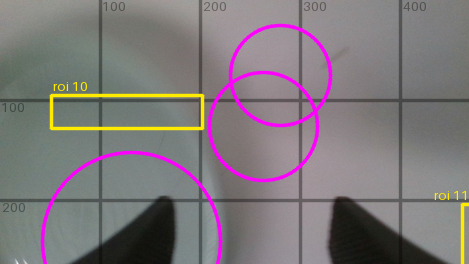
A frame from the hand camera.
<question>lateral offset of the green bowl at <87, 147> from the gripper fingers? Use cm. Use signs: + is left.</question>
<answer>9.7</answer>
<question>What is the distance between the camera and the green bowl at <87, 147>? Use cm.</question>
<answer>20.5</answer>
